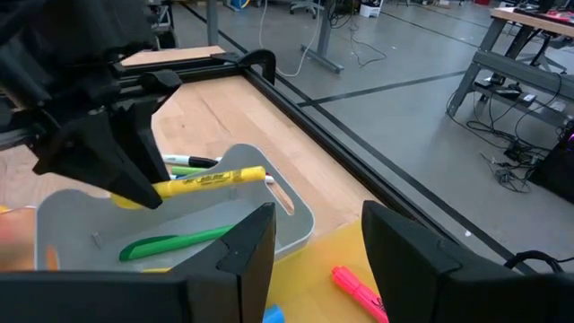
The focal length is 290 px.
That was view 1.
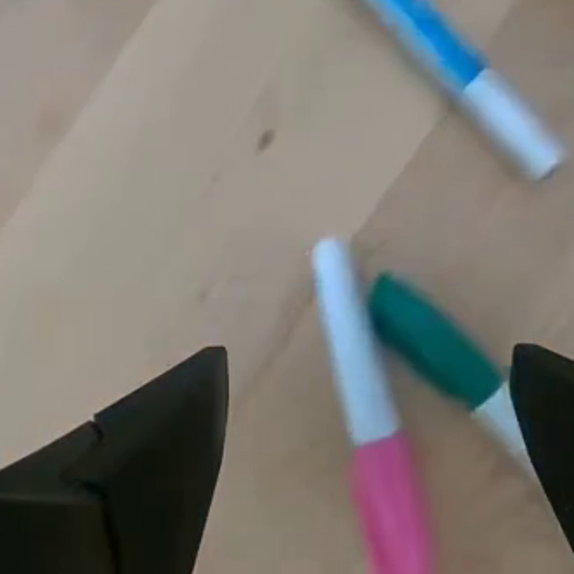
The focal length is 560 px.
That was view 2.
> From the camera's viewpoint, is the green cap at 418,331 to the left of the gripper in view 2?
no
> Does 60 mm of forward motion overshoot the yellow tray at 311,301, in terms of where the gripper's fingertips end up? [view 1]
no
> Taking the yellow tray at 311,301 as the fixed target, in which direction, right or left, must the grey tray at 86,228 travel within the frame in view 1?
right
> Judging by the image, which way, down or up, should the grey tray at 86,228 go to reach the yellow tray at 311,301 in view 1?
down
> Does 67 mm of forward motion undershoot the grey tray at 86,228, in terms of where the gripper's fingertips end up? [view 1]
yes
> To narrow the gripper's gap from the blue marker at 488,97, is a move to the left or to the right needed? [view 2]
right
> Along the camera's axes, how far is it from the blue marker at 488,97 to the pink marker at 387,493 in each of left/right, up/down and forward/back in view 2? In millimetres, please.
26 to the left / 96 down / 7 back
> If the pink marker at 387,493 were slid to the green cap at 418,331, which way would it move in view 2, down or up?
up
